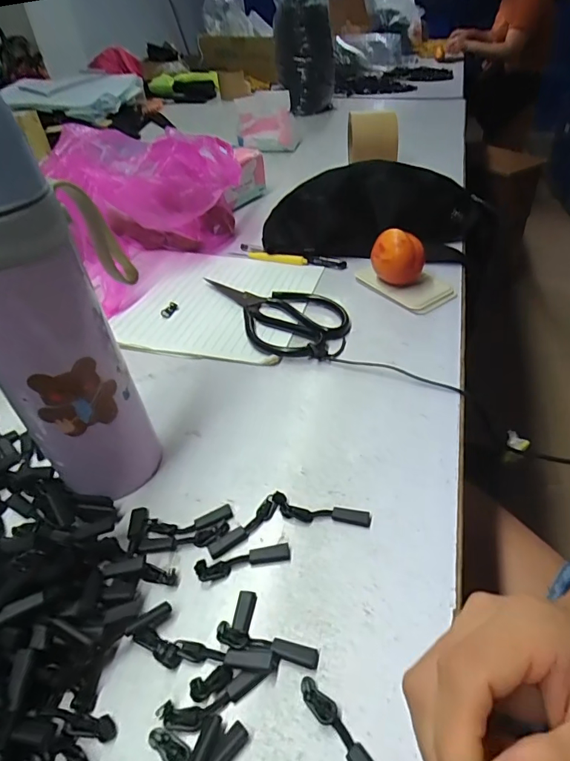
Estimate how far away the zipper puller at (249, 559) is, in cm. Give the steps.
Edge pixels: (195, 573), (291, 552)
Real span ~ 5.9 cm
Apparent span = sqrt((291 - 195)**2 + (573 - 552)**2) = 98 px
Focal length ~ 440 px
Distance = focal length * real span / apparent span = 440 * 5.9 / 98 = 26.5 cm
